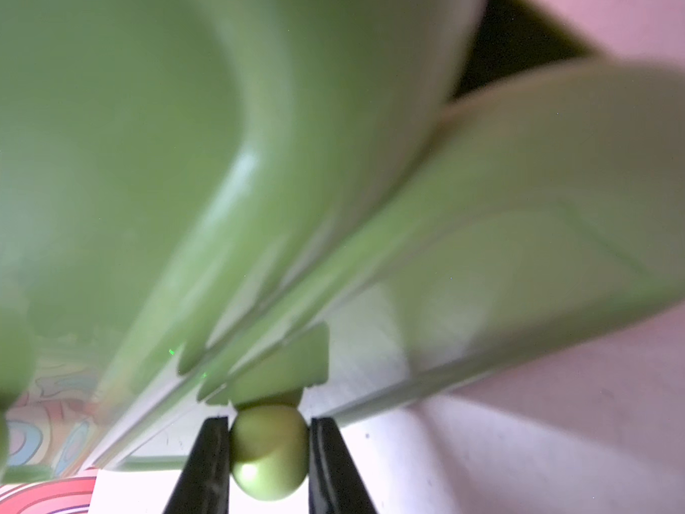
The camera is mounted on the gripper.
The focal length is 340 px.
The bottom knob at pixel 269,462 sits 86mm from the camera.
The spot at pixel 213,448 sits 78mm from the camera.
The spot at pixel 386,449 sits 115mm from the camera.
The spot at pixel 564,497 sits 82mm from the camera.
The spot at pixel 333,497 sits 67mm from the camera.
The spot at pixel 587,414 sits 83mm from the camera.
